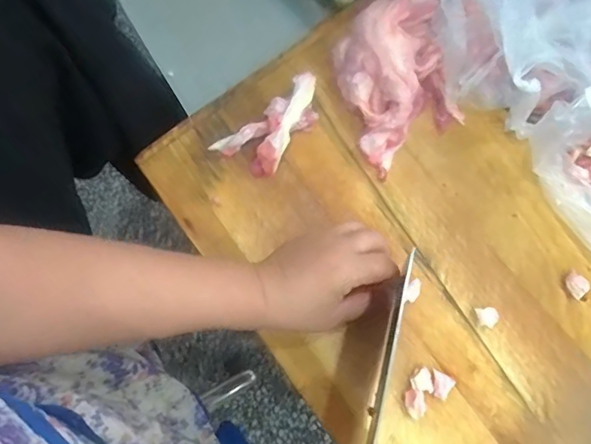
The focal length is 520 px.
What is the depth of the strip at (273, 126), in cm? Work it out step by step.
Endpoints: (222, 154), (316, 78)
Real size ≈ 11.7 cm
Size in the image = √((316 − 222)² + (154 − 78)²) = 121 px
Distance from the camera = focal length × real size ÷ size in the image = 520 × 11.7 ÷ 121 = 50.3 cm
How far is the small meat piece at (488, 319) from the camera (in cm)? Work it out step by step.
Endpoints: (476, 316), (499, 316)
Real size ≈ 2.2 cm
Size in the image = 499 − 476 = 23 px
Distance from the camera = focal length × real size ÷ size in the image = 520 × 2.2 ÷ 23 = 49.7 cm
